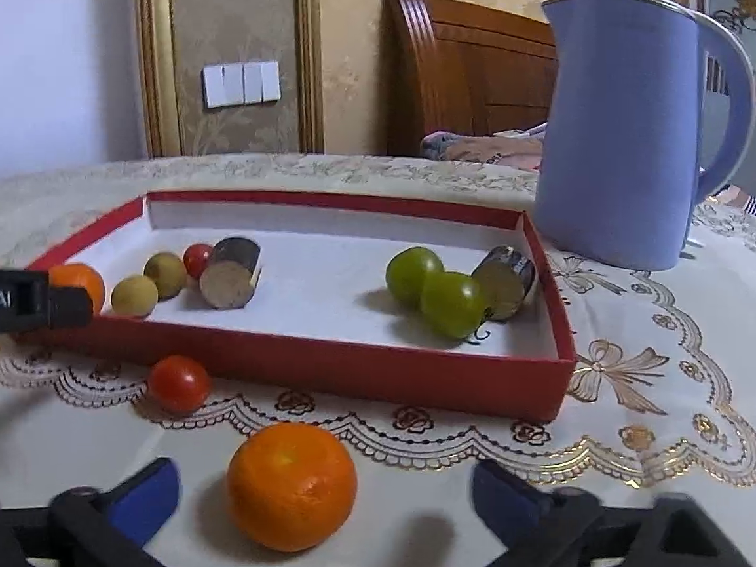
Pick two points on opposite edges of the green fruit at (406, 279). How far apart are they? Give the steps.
Actual size ~ 3.4 cm
Opposite edges: (394, 297), (428, 249)
Size in the image = sqrt((428 - 394)**2 + (297 - 249)**2) = 59 px
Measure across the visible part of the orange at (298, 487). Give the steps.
Actual size ~ 3.6 cm
Opposite edges: (227, 487), (356, 487)
Size in the image = 356 - 227 = 129 px
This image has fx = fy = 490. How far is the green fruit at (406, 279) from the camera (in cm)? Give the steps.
Depth = focal length * actual size / size in the image = 490 * 3.4 / 59 = 28.2 cm
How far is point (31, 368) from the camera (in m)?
0.245
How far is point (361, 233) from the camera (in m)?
0.371
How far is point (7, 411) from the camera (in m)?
0.214
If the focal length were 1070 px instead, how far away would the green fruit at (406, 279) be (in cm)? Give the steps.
Depth = focal length * actual size / size in the image = 1070 * 3.4 / 59 = 61.7 cm
